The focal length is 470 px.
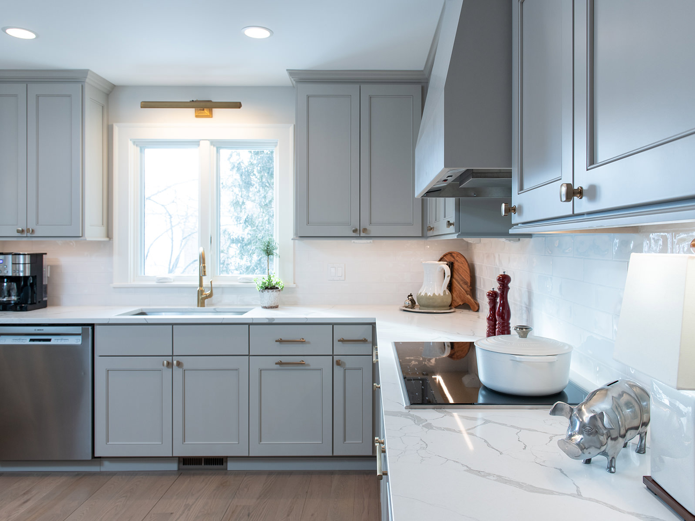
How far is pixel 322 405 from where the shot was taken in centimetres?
271

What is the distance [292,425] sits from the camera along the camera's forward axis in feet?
8.90

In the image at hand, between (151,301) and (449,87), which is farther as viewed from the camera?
(151,301)

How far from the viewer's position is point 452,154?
4.32 feet

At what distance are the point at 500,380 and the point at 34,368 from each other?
2.63 m

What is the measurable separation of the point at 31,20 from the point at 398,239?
87.4 inches

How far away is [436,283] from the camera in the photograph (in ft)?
9.44

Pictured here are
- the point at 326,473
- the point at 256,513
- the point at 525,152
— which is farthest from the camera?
the point at 326,473

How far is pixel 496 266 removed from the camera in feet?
8.41

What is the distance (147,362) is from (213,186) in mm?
1267

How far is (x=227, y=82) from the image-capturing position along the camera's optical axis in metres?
3.17

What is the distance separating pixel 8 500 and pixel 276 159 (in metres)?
2.45

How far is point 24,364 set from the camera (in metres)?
2.71

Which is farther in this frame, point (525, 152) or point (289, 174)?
point (289, 174)

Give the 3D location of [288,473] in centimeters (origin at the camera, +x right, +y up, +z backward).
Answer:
(-34, -123, -275)

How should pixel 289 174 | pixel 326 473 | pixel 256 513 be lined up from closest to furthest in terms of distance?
1. pixel 256 513
2. pixel 326 473
3. pixel 289 174

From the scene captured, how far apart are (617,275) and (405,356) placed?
0.79 m

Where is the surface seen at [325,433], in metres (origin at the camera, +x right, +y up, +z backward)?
(-0.12, -0.99, -2.72)

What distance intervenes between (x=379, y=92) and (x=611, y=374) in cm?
221

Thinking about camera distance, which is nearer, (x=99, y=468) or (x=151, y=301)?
(x=99, y=468)

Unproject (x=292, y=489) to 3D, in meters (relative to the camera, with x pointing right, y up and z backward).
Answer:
(-0.29, -1.24, -2.56)

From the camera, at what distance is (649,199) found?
25.1 inches

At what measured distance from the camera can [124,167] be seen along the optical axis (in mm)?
3261
